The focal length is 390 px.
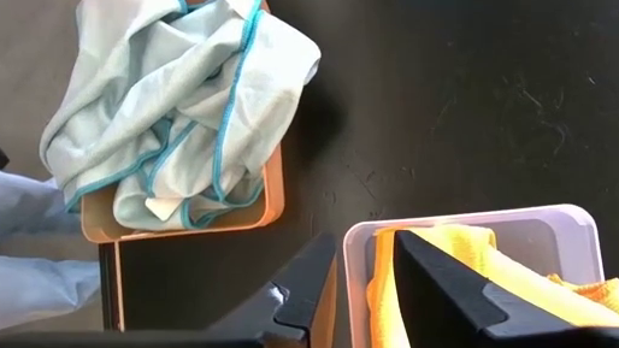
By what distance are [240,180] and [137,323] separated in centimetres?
19.7

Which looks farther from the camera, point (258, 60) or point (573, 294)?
point (258, 60)

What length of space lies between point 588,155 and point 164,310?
1.447 feet

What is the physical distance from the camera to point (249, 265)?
0.403 meters

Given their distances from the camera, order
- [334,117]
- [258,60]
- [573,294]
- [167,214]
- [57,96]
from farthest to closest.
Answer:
1. [57,96]
2. [334,117]
3. [167,214]
4. [258,60]
5. [573,294]

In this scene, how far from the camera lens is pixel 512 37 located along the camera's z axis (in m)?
0.368

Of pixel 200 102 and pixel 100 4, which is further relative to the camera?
pixel 100 4

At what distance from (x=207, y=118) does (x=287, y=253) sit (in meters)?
0.152

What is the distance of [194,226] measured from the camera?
0.363 meters

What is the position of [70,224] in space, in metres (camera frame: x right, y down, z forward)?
(-0.621, 0.133, 1.057)

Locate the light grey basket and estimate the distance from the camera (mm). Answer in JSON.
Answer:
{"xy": [555, 217], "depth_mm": 293}

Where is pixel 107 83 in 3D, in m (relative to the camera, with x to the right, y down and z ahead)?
(-0.185, -0.083, 0.375)

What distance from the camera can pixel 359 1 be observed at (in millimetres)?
416

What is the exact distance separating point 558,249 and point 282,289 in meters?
0.329

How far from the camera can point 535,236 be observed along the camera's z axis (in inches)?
12.62

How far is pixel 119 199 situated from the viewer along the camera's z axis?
380 millimetres

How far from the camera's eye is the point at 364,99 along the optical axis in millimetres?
398

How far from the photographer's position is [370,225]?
0.317 metres
